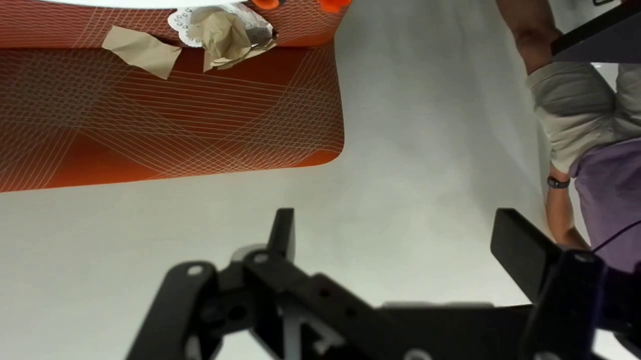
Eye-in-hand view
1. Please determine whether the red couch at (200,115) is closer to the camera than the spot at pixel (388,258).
yes
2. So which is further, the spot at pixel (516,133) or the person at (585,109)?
the spot at pixel (516,133)
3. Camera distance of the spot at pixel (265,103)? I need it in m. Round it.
1.08 m
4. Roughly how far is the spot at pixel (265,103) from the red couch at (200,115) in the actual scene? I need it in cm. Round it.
19 cm
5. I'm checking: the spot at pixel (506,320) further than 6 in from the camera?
no
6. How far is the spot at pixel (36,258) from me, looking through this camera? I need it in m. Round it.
1.06 m
